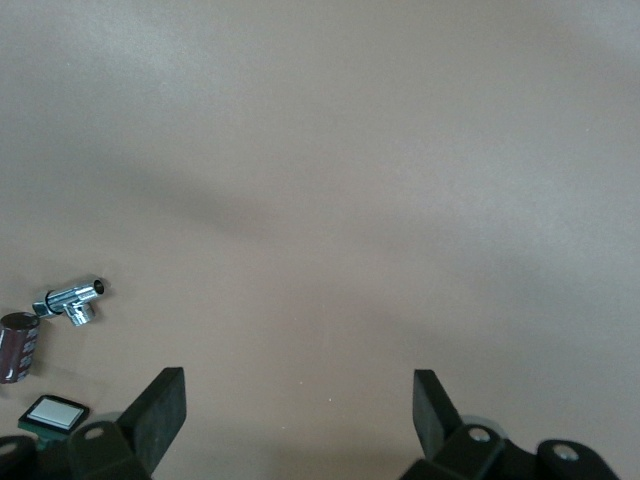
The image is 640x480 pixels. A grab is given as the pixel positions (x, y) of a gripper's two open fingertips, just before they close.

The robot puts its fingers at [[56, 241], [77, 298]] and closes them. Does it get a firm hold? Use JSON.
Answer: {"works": false, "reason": "finger_hits_object"}

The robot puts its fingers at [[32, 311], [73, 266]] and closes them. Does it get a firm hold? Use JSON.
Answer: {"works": false, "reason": "slips"}

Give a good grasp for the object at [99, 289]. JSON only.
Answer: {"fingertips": [[65, 273], [88, 329]]}

